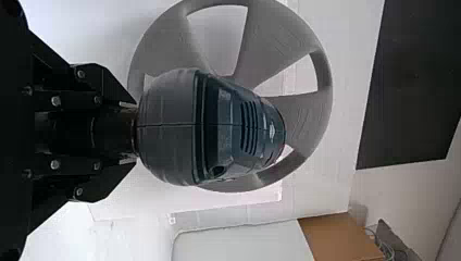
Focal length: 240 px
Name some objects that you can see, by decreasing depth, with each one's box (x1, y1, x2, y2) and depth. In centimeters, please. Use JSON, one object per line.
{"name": "brown cardboard box", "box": [299, 213, 384, 261], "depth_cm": 121.6}
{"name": "black rectangular panel", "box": [357, 0, 461, 169], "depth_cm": 118.3}
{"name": "gray spoked wheel", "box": [128, 0, 333, 192], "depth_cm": 28.3}

